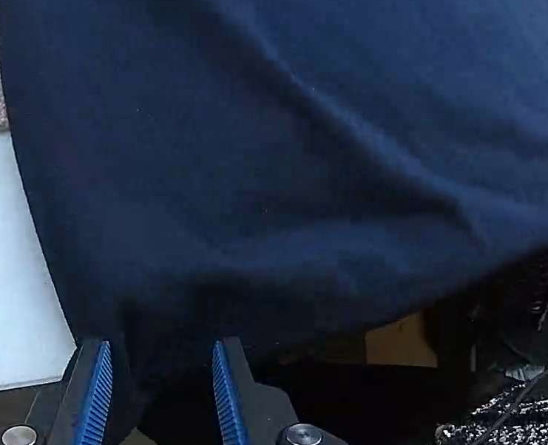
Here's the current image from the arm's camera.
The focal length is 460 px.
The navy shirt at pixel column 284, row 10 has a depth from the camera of 15 cm.
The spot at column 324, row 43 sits 15 cm from the camera.
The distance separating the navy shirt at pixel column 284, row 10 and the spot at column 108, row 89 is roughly 7 cm.
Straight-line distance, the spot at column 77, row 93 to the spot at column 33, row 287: 5 cm.
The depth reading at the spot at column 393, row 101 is 16 cm.
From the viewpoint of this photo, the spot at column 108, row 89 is 12 cm away.
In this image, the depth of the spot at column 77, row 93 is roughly 11 cm.
